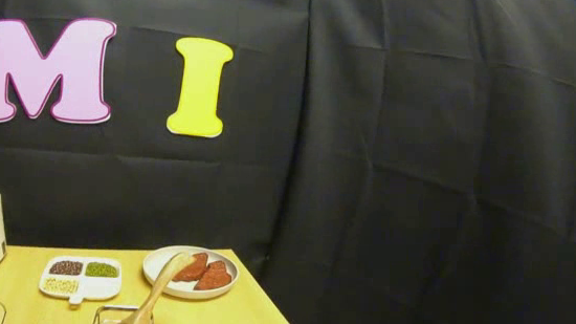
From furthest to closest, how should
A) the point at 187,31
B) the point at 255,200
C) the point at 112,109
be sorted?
the point at 255,200, the point at 187,31, the point at 112,109

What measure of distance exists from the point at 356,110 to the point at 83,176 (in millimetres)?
867

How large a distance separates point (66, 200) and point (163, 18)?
25.07 inches

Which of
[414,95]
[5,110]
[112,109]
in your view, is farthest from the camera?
[414,95]

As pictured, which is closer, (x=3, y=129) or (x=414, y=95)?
(x=3, y=129)

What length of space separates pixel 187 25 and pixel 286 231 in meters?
0.80

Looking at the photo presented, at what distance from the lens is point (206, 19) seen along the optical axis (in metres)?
0.91

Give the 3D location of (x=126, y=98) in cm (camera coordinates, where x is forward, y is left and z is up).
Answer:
(78.3, 40.4, 19.7)

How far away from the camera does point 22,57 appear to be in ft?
1.93

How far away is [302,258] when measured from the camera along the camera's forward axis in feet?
3.73

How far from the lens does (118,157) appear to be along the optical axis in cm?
79.3

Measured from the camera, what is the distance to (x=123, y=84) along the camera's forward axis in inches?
30.38

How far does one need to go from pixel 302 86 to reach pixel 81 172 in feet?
2.60

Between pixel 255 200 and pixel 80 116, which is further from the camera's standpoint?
pixel 255 200

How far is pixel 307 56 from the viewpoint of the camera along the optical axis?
1.17 m

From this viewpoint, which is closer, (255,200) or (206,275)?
(206,275)

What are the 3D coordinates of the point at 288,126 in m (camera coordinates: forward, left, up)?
(1.143, -0.006, 0.134)

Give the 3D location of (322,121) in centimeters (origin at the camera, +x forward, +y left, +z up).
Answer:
(112.9, -12.1, 15.2)

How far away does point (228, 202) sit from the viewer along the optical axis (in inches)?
40.89

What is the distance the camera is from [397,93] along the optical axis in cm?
101.8

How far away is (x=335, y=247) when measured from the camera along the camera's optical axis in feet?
3.55

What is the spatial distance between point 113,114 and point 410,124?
854 millimetres

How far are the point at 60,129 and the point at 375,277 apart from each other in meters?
1.03
